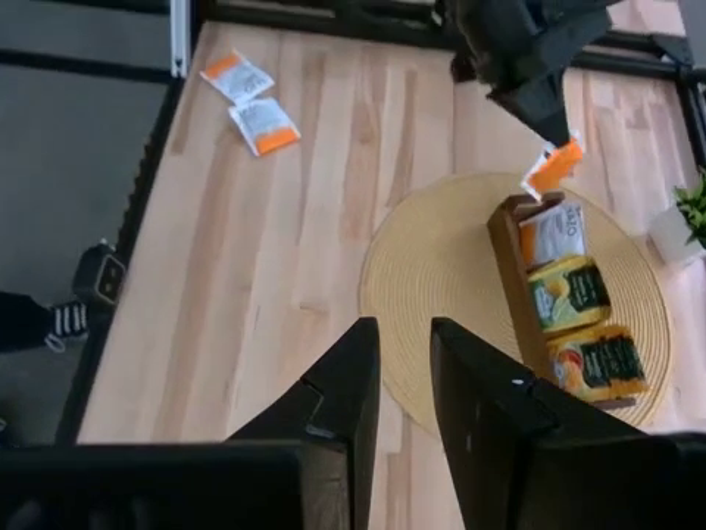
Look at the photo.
<question>I'd like to know how much farther the point at [499, 223] is than the point at [63, 455] from where the camera is. Round it.</question>
<answer>21 inches</answer>
<question>Compute the depth of the point at [359, 305] in camera coordinates. Round it.</question>
<answer>21 inches</answer>
<question>How far back from the lens is the point at [3, 315]? Round it.</question>
<answer>46 inches</answer>
<question>From the camera, how far is the point at [509, 62]? Round it.</question>
<answer>14 inches</answer>
<question>60 inches — is the point at [634, 108] closer than that to the camera? (yes/no)</question>
<answer>Yes</answer>
<question>Depth of the point at [372, 253] from the viewer? Round it.</question>
<answer>22 inches</answer>
<question>Please give distance of the point at [509, 62] from the point at [3, 315]. Round it.</question>
<answer>51 inches</answer>
